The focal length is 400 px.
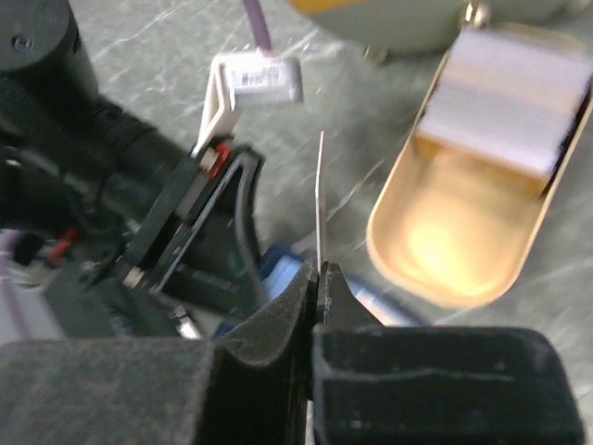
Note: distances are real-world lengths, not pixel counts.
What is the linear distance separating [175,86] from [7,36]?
278 millimetres

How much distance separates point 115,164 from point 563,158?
0.27 metres

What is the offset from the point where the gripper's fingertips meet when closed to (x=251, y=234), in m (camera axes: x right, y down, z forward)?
(-0.039, -0.010, 0.119)

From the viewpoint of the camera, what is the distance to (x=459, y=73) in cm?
25.1

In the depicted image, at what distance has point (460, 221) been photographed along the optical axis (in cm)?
28.7

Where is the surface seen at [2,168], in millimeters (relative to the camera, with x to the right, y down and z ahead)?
(-257, -48, 380)

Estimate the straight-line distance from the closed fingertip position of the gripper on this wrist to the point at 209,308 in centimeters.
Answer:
14.2

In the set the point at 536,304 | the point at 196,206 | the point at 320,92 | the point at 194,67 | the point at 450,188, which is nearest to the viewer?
the point at 196,206

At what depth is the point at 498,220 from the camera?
275 millimetres

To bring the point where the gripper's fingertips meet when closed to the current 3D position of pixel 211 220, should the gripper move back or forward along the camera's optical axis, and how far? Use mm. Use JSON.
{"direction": "forward", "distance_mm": 97}

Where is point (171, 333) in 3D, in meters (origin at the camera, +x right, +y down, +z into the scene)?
(-0.114, 0.102, 0.386)

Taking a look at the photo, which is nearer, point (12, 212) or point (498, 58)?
point (498, 58)

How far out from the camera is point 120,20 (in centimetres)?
49.8

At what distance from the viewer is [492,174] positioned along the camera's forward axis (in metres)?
0.26

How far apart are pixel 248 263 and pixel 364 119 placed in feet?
0.54

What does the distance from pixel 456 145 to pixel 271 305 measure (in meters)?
0.19

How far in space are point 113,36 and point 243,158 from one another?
374 mm

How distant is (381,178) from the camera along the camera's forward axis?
32.4 centimetres

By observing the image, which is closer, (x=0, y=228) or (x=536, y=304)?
(x=536, y=304)

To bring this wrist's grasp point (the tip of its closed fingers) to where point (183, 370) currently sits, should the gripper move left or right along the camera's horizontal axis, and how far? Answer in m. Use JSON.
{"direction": "left", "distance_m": 0.020}

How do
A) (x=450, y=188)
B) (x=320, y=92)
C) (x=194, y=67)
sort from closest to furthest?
1. (x=450, y=188)
2. (x=320, y=92)
3. (x=194, y=67)

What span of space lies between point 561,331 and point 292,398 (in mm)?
262

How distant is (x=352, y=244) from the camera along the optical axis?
0.33 metres

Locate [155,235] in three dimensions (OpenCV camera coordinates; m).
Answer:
(-0.079, 0.007, 0.236)

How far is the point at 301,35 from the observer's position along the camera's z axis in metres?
0.38

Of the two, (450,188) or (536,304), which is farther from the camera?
(450,188)

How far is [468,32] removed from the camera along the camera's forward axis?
0.826 feet
